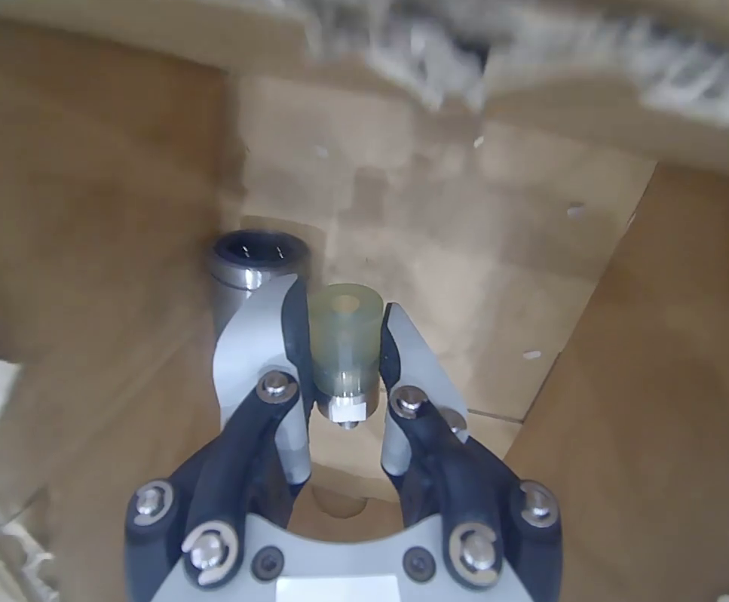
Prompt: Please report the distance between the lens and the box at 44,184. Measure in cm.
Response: 8.9 centimetres

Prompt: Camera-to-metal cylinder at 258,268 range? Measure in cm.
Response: 16.6 centimetres

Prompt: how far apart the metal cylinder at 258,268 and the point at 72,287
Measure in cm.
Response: 7.2 centimetres

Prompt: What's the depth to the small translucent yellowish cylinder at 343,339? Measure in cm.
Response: 11.4 centimetres

